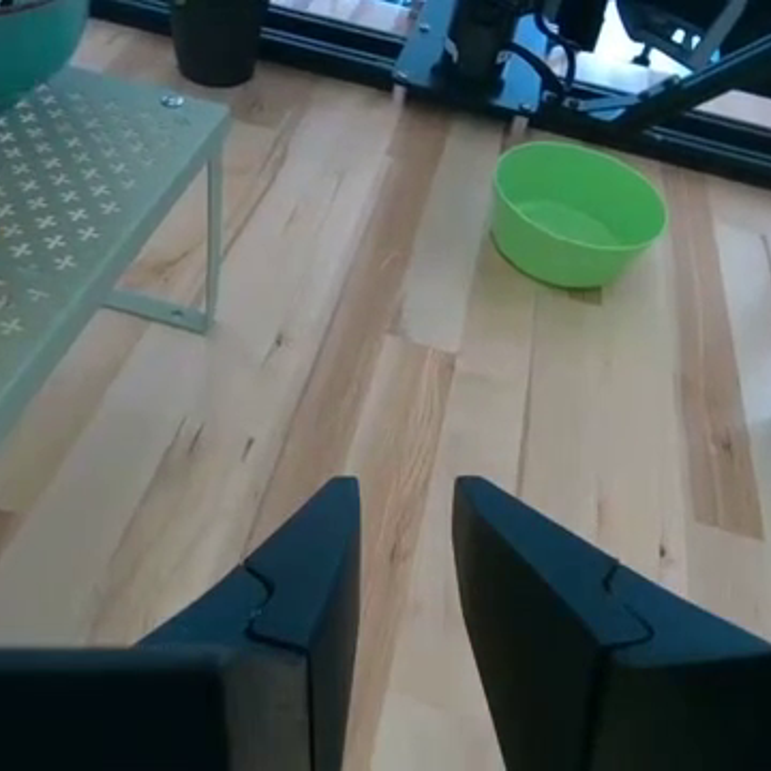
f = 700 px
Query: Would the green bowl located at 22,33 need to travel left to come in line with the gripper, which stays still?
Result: no
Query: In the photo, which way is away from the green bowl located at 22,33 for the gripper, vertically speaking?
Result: down
